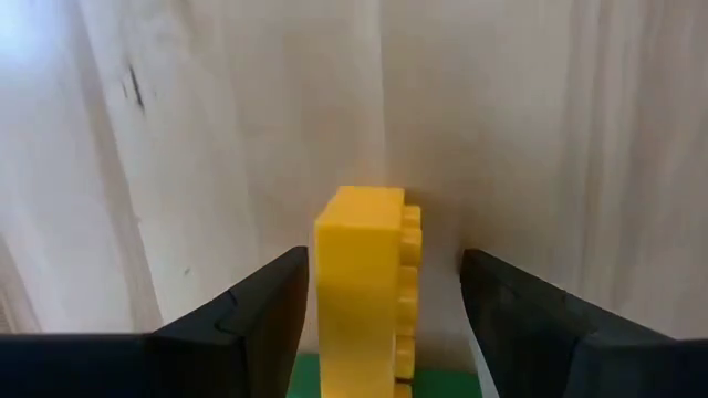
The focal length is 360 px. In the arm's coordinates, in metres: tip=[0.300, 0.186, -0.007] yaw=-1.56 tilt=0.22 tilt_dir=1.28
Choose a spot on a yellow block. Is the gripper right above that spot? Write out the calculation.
Yellow block: pixel (360, 281)
Going straight down, the gripper lands at: (389, 264)
Gap right in the picture ~ -0.003 m
Gap up in the picture ~ 0.009 m (measured parallel to the ground, though from here the point appears below the landing spot)
Picture right, in the arm's axes = (cos(yaw), sin(yaw)) = (cos(-1.56), sin(-1.56)) = (0.011, -1.000)
Picture up, in the arm's axes = (-sin(yaw), cos(yaw)) = (1.000, 0.011)
Move = gap right * picture right + gap up * picture up = -0.003 * (0.011, -1.000) + 0.009 * (1.000, 0.011) = (0.009, 0.003) m
New position = tip + move = (0.300, 0.186) + (0.009, 0.003) = (0.309, 0.189) m
Distance to move = sqrt(0.009**2 + 0.003**2) = 0.009 m
Lined up (within 0.02 m)? 0.009 < 0.02, so yes
